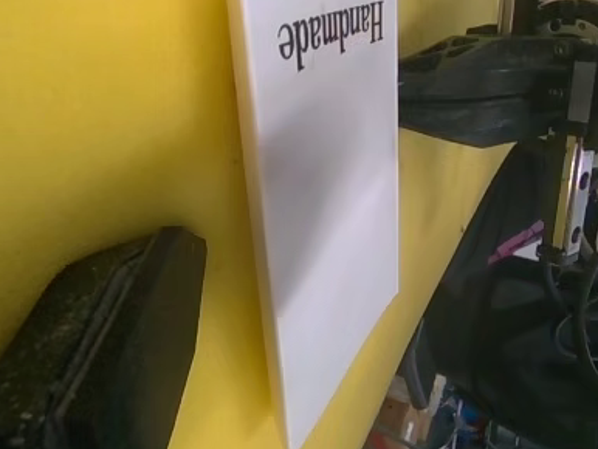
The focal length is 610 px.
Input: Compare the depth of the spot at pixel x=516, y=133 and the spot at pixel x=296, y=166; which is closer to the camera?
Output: the spot at pixel x=296, y=166
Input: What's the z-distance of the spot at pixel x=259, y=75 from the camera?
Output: 3.6 inches
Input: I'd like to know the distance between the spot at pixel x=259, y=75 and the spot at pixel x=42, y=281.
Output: 1.6 inches
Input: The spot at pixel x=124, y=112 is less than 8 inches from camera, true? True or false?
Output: true
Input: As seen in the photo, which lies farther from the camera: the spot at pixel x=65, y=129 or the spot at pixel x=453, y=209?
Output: the spot at pixel x=453, y=209
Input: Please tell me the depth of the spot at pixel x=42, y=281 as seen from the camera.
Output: 2.9 inches
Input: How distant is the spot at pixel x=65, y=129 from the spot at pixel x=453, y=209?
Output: 9.3 inches
